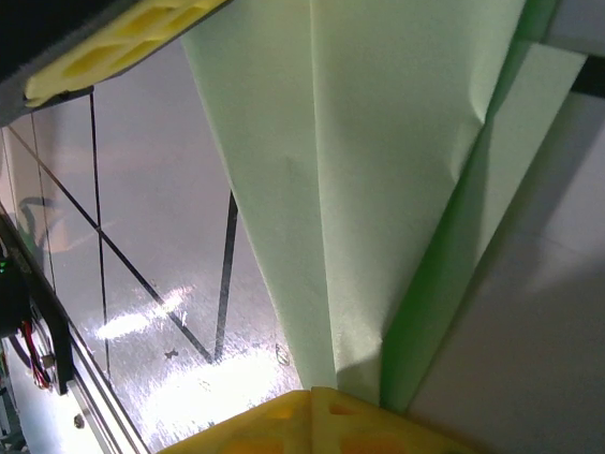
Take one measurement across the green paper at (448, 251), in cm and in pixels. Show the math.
True size ~ 6.2 cm
Edge pixels: (380, 386), (551, 49)
Apparent size = sqrt((551 - 380)**2 + (386 - 49)**2) = 378 px
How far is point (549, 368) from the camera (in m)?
0.059
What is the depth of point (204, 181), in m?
0.117
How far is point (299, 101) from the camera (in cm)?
8.3
